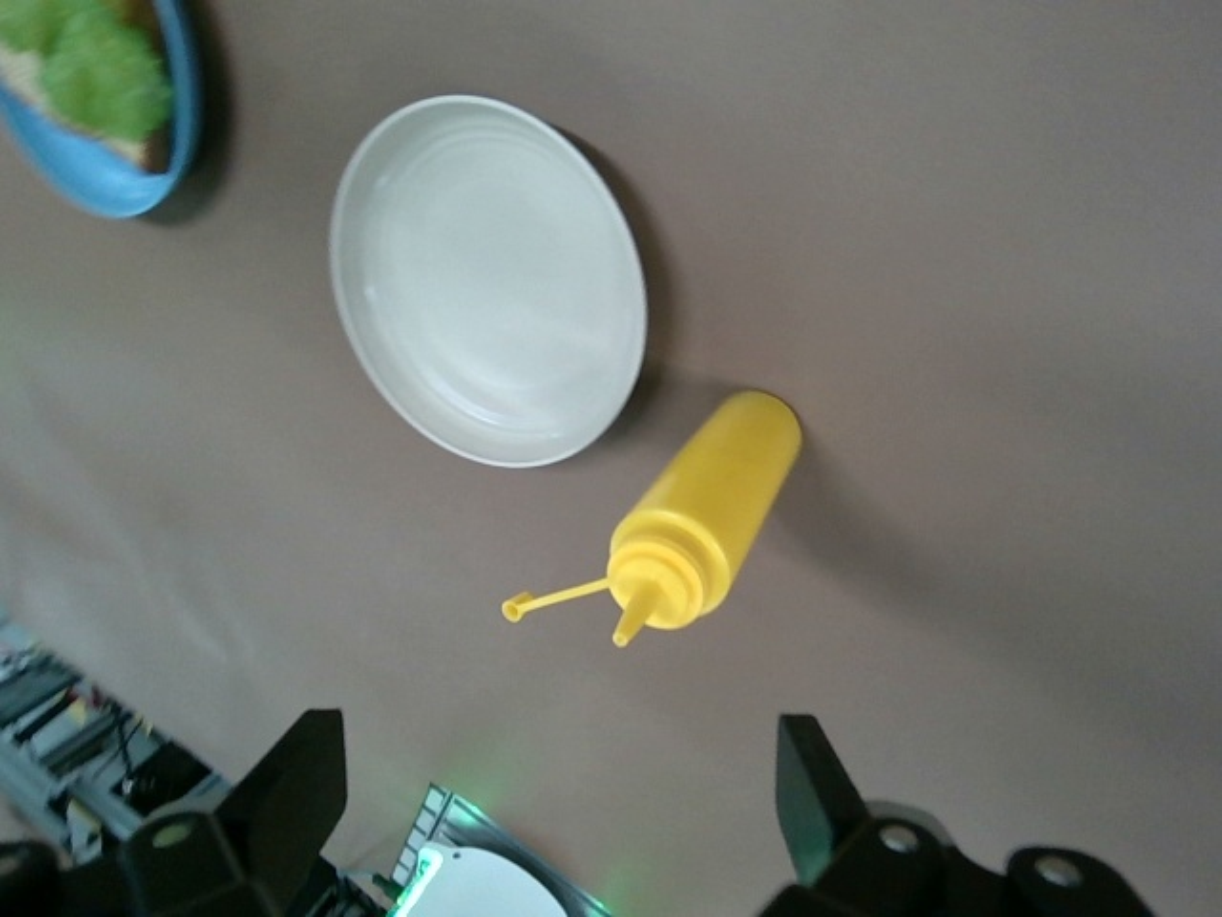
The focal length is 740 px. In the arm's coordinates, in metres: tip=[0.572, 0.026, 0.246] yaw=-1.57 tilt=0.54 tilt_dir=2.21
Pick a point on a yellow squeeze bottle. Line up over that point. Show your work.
Yellow squeeze bottle: pixel (680, 545)
Going straight down, the gripper lands at: (804, 391)
Gap right in the image ≈ -0.014 m
Gap up in the image ≈ -0.017 m
Image right, in the arm's axes = (cos(yaw), sin(yaw)) = (cos(-1.57), sin(-1.57)) = (0.001, -1.000)
Image up, in the arm's axes = (-sin(yaw), cos(yaw)) = (1.000, 0.001)
Move = gap right · image right + gap up · image up = -0.014 · (0.001, -1.000) + (-0.017) · (1.000, 0.001) = (-0.017, 0.014) m
Goal = tip + move = (0.572, 0.026) + (-0.017, 0.014) = (0.555, 0.040) m
Distance to move = √((-0.017)² + 0.014²) = 0.022 m
Lined up to begin with (within 0.02 m)? 0.022 ≥ 0.02, so no
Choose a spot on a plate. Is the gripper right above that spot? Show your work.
Plate: pixel (489, 281)
Going straight down, the gripper lands at: (804, 391)
Gap right in the image ≈ -0.179 m
Gap up in the image ≈ 0.042 m
Image right, in the arm's axes = (cos(yaw), sin(yaw)) = (cos(-1.57), sin(-1.57)) = (0.001, -1.000)
Image up, in the arm's axes = (-sin(yaw), cos(yaw)) = (1.000, 0.001)
Move = gap right · image right + gap up · image up = -0.179 · (0.001, -1.000) + 0.042 · (1.000, 0.001) = (0.042, 0.179) m
Goal = tip + move = (0.572, 0.026) + (0.042, 0.179) = (0.614, 0.205) m
Distance to move = √(0.042² + 0.179²) = 0.184 m
Lined up (within 0.02 m)? 0.184 ≥ 0.02, so no
